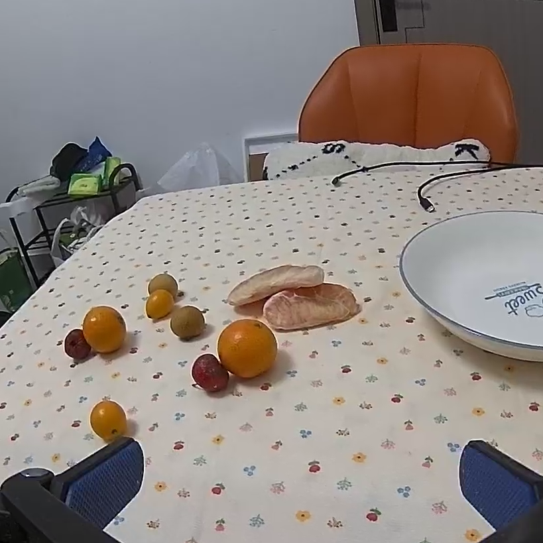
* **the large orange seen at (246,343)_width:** 4.1 centimeters
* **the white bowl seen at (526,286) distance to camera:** 38.8 centimeters
